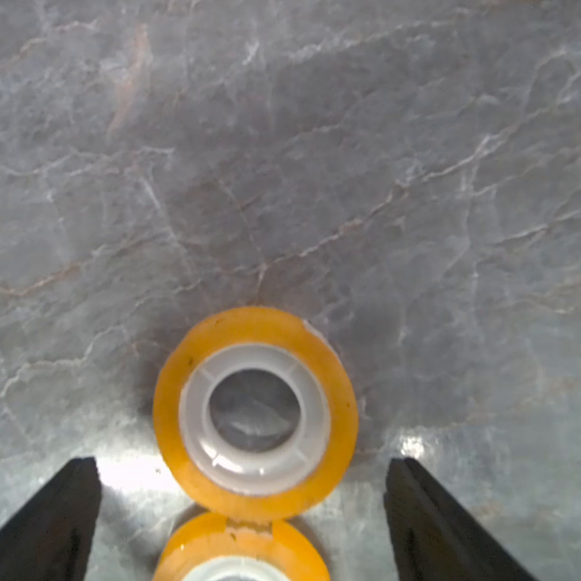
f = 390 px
To point right at the orange tape roll located at <260, 487>, I need to shift 0.6 cm to the right and 1.2 cm down.
Counting only the direction the gripper points, the orange tape roll located at <260, 487> is ahead of the jaw tips by 0.8 cm.
